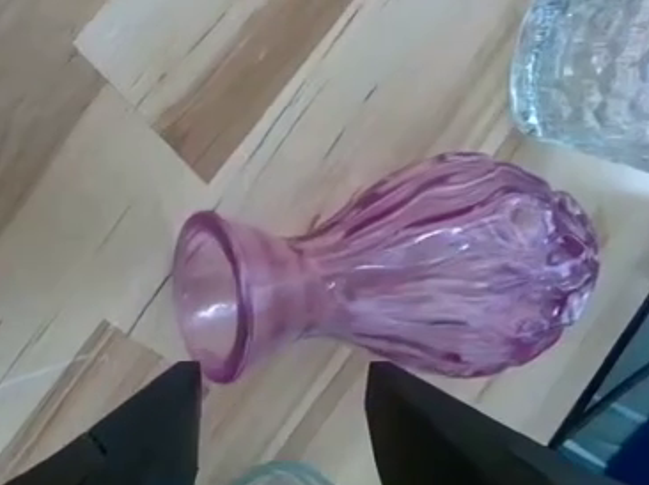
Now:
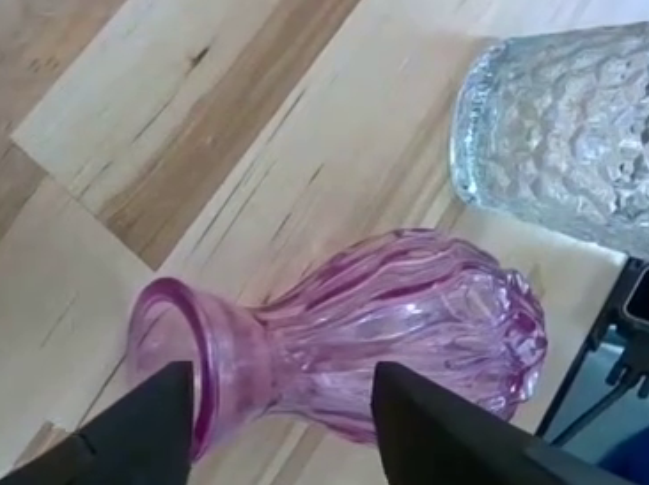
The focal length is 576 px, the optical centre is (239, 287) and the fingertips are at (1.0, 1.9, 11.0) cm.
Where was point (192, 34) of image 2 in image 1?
out of view
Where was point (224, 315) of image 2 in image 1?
[260, 246]
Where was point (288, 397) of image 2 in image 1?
[325, 321]
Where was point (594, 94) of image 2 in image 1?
out of view
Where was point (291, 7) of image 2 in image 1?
out of view
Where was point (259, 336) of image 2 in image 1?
[294, 265]
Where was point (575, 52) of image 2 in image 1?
out of view
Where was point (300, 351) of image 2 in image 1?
[337, 278]
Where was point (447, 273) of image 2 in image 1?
[488, 197]
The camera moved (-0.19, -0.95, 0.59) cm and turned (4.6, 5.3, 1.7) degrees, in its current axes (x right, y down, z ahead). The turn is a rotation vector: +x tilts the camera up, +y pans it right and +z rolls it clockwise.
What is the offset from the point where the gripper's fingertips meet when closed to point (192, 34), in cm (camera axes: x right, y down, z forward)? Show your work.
Match in image 1: out of view, so can't triangulate
Depth by eye ≈ 11.9 cm
Right of the camera = (x - centre x) × depth / focal length = (192 - 239) × 11.9 / 576 = -1.0 cm
Down from the camera = (y - centre y) × depth / focal length = (34 - 287) × 11.9 / 576 = -5.2 cm
Offset = (right, down, depth) - fingertips = (-1.0, -5.2, 11.9) - (1.0, 1.9, 11.0) = (-2.0, -7.1, 0.9) cm
Between the fingers? no
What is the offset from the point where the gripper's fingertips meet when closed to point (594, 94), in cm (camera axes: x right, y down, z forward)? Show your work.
Match in image 1: out of view, so can't triangulate
Depth by eye ≈ 15.7 cm
Right of the camera = (x - centre x) × depth / focal length = (594 - 239) × 15.7 / 576 = 9.7 cm
Down from the camera = (y - centre y) × depth / focal length = (94 - 287) × 15.7 / 576 = -5.3 cm
Offset = (right, down, depth) - fingertips = (9.7, -5.3, 15.7) - (1.0, 1.9, 11.0) = (8.7, -7.2, 4.7) cm
Between the fingers? no
